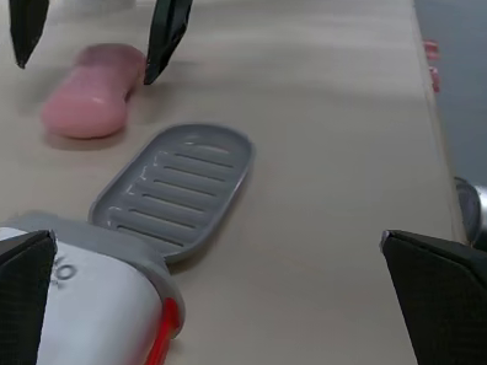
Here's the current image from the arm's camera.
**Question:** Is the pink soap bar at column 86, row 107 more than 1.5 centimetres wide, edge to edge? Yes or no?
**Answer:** Yes.

